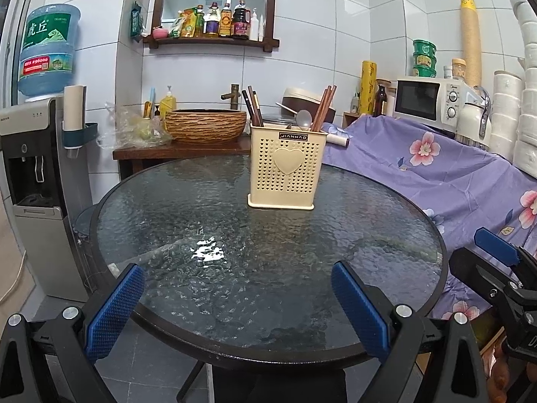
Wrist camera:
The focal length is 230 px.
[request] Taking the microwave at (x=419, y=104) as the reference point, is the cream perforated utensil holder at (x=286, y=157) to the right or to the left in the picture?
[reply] left
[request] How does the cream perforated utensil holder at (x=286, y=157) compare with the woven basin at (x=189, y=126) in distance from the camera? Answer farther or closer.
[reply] closer
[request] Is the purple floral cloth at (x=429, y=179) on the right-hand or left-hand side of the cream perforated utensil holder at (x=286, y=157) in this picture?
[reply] right
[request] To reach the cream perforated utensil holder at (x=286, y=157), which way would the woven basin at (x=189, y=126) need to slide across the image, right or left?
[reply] right
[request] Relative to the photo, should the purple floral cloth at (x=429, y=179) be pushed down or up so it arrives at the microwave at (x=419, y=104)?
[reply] up
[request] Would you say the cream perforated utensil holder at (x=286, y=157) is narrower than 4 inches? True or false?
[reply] false
